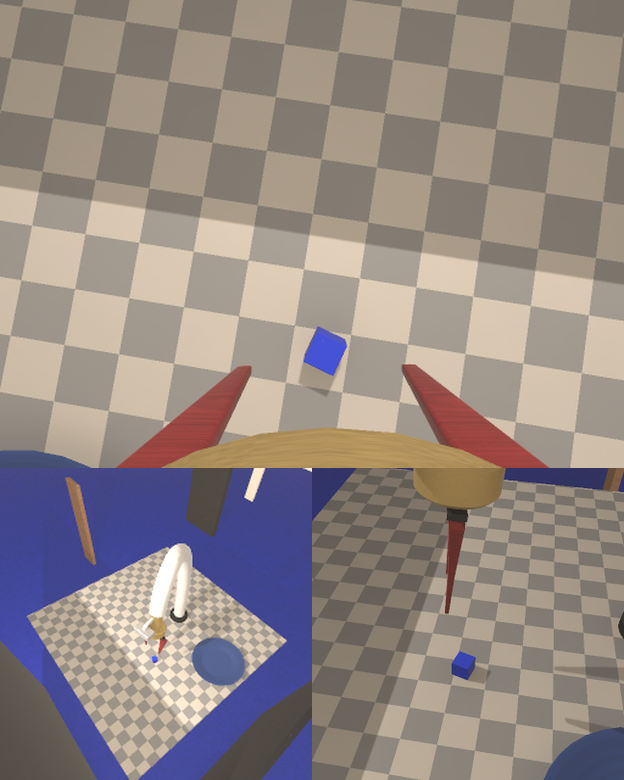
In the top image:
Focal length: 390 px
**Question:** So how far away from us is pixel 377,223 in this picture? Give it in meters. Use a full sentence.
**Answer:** Pixel 377,223 is at a depth of 0.297 m.

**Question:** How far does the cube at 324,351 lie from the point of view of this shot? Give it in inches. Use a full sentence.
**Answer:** The distance from the camera to the cube at 324,351 is 10.7 in.

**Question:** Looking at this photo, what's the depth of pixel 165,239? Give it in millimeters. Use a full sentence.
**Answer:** The depth of pixel 165,239 is 301 mm.

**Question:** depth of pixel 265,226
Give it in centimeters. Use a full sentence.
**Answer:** The range from the camera to pixel 265,226 is 29.9 cm.

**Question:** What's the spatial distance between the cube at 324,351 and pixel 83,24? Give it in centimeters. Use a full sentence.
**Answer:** Measured point to point, the cube at 324,351 and pixel 83,24 are 31.5 cm apart.

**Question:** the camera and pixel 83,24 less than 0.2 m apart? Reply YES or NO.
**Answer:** NO

